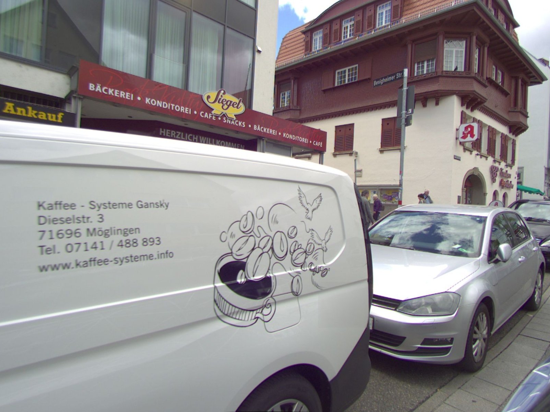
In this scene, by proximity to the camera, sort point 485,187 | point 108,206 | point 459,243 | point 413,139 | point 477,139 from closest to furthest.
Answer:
point 108,206, point 459,243, point 477,139, point 413,139, point 485,187

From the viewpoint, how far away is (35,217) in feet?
3.38

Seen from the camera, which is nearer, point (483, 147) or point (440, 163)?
point (440, 163)

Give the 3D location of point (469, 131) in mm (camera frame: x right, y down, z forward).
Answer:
(8568, -3179, 15159)

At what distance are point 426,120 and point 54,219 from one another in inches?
690

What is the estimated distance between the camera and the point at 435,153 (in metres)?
15.9

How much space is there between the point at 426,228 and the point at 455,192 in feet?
38.8

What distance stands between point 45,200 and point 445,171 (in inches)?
666

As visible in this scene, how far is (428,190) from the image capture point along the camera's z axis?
14572mm

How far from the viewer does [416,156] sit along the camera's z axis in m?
17.1

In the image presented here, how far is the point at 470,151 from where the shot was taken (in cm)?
1647

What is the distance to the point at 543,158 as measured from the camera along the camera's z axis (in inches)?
997

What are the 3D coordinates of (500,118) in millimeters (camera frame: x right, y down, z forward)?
(12396, -4627, 18901)

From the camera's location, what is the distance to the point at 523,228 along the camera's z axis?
4813 millimetres

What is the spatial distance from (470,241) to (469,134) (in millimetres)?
12632

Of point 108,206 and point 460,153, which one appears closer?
point 108,206

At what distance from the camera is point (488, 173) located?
18008mm

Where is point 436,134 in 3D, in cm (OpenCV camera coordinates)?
(748, -319, 1589)

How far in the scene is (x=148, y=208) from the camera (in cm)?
138

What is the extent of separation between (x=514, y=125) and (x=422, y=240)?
19.6 m

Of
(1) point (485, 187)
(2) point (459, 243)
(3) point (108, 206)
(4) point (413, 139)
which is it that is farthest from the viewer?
(1) point (485, 187)

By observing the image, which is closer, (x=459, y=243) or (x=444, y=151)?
(x=459, y=243)

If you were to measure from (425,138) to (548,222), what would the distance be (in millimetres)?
8941
